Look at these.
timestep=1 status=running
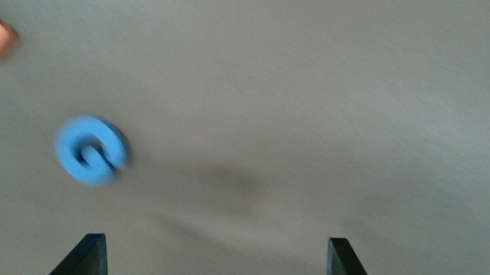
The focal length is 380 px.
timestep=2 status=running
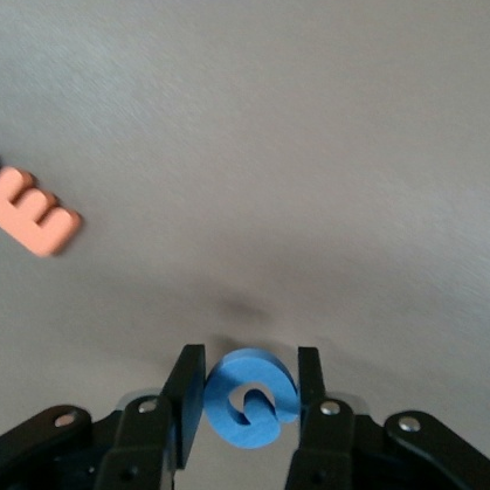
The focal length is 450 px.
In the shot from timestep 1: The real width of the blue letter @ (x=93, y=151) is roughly 34 mm.
